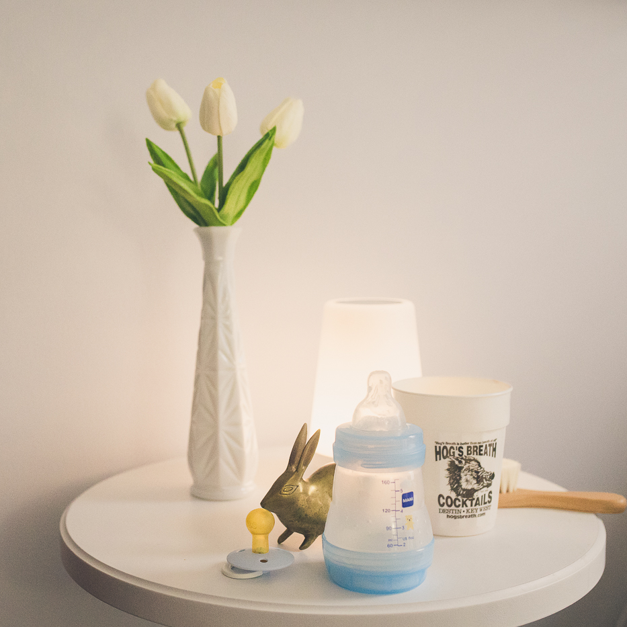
Input: Tell me if the white lamp shade is wider than 0.2 m. Return a boolean.
Output: false
Input: Tell me if the baby bottle is wider than 0.02 m. Return a boolean.
Output: true
Input: Looking at this picture, how long is the white plastic cup?
Output: 0.114 m
Input: Which is farther out, the brass rabbit figurine or the white lamp shade?
Output: the white lamp shade
Input: The white ceramic vase — how long is it?
Output: 0.223 m
Input: how long is the thing, the brass rabbit figurine
Output: 0.085 m
